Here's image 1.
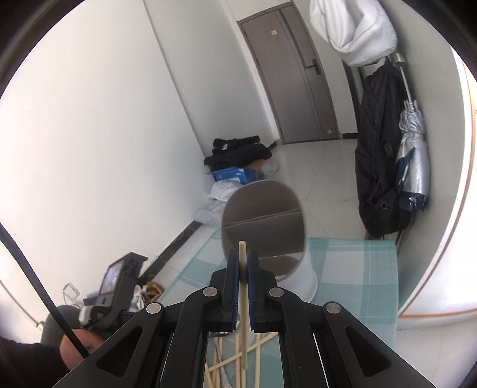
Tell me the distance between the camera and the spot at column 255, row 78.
around 2.02m
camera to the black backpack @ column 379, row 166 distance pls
around 0.32m
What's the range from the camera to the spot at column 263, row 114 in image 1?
around 2.20m
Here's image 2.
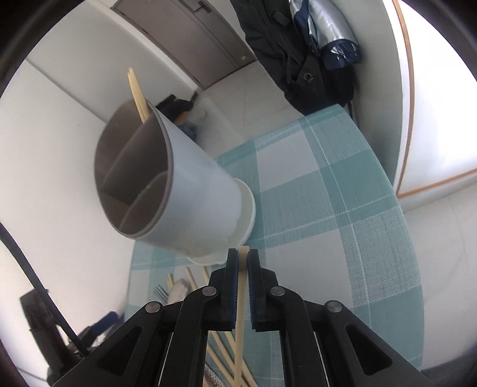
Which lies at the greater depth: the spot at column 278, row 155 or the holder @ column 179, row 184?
the spot at column 278, row 155
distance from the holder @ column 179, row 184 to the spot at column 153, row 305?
around 0.08m
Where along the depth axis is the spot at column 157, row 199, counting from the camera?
around 0.13m
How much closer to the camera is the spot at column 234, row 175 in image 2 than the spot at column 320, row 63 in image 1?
1.27m
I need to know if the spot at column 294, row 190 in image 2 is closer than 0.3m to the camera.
yes
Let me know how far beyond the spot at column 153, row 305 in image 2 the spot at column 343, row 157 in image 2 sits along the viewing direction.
around 0.11m
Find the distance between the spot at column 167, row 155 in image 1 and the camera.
around 1.12m
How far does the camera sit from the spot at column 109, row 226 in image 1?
around 0.82m
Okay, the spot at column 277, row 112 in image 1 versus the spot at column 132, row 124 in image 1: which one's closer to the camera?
the spot at column 132, row 124 in image 1
